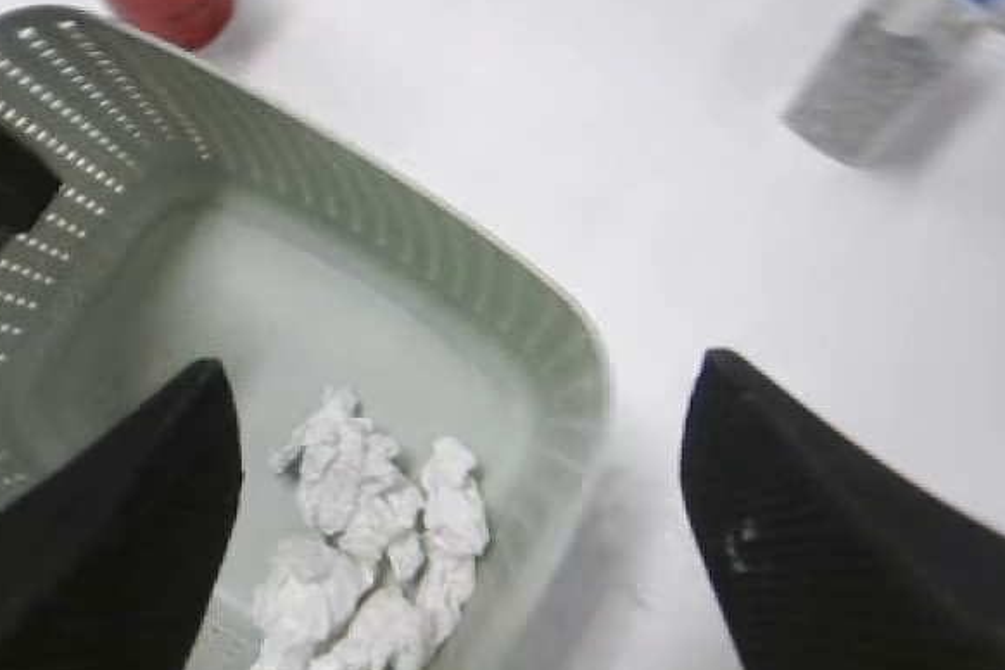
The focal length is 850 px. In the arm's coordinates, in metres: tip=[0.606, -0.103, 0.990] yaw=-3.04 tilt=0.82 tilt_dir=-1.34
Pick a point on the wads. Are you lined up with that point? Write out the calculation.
Wads: pixel (372, 548)
Going straight down, the gripper lands at: (532, 519)
Offset right in the image ~ -0.057 m
Offset up in the image ~ -0.007 m
Image right, in the arm's axes = (cos(yaw), sin(yaw)) = (cos(-3.04), sin(-3.04)) = (-0.995, -0.101)
Image up, in the arm's axes = (-sin(yaw), cos(yaw)) = (0.101, -0.995)
Move = offset right * image right + offset up * image up = -0.057 * (-0.995, -0.101) + (-0.007) * (0.101, -0.995) = (0.056, 0.013) m
New position = tip + move = (0.606, -0.103) + (0.056, 0.013) = (0.662, -0.090) m
Distance to move = sqrt(0.056**2 + 0.013**2) = 0.057 m
Lined up (within 0.02 m)? 0.057 >= 0.02, so no
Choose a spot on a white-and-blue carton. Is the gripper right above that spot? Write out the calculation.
White-and-blue carton: pixel (921, 21)
Going straight down, the gripper lands at: (532, 519)
Offset right in the image ~ 0.134 m
Offset up in the image ~ 0.146 m
Image right, in the arm's axes = (cos(yaw), sin(yaw)) = (cos(-3.04), sin(-3.04)) = (-0.995, -0.101)
Image up, in the arm's axes = (-sin(yaw), cos(yaw)) = (0.101, -0.995)
Move = offset right * image right + offset up * image up = 0.134 * (-0.995, -0.101) + 0.146 * (0.101, -0.995) = (-0.119, -0.159) m
New position = tip + move = (0.606, -0.103) + (-0.119, -0.159) = (0.487, -0.262) m
Distance to move = sqrt((-0.119)**2 + (-0.159)**2) = 0.199 m
Lined up (within 0.02 m)? 0.199 >= 0.02, so no
